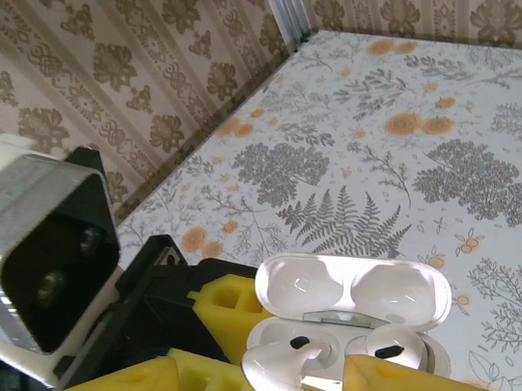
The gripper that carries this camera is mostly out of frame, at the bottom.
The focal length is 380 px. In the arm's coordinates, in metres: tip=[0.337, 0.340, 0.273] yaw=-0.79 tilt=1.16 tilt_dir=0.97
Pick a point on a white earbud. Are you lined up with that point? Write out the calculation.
White earbud: pixel (271, 366)
Going straight down, the gripper lands at: (270, 381)
Offset right in the image ≈ 0.001 m
Offset up in the image ≈ 0.004 m
Image right, in the arm's axes = (cos(yaw), sin(yaw)) = (cos(-0.79), sin(-0.79)) = (0.704, -0.710)
Image up, in the arm's axes = (-sin(yaw), cos(yaw)) = (0.710, 0.704)
Move = offset right · image right + offset up · image up = 0.001 · (0.704, -0.710) + 0.004 · (0.710, 0.704) = (0.004, 0.002) m
Target = tip + move = (0.337, 0.340) + (0.004, 0.002) = (0.341, 0.342) m
Distance to move = √(0.004² + 0.002²) = 0.004 m
Lined up (within 0.02 m)? 0.004 < 0.02, so yes
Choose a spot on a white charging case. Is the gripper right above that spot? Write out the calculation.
White charging case: pixel (329, 298)
Going straight down, the gripper lands at: (270, 381)
Offset right in the image ≈ 0.015 m
Offset up in the image ≈ 0.028 m
Image right, in the arm's axes = (cos(yaw), sin(yaw)) = (cos(-0.79), sin(-0.79)) = (0.704, -0.710)
Image up, in the arm's axes = (-sin(yaw), cos(yaw)) = (0.710, 0.704)
Move = offset right · image right + offset up · image up = 0.015 · (0.704, -0.710) + 0.028 · (0.710, 0.704) = (0.030, 0.009) m
Target = tip + move = (0.337, 0.340) + (0.030, 0.009) = (0.367, 0.349) m
Distance to move = √(0.030² + 0.009²) = 0.031 m
Lined up (within 0.02 m)? 0.031 ≥ 0.02, so no
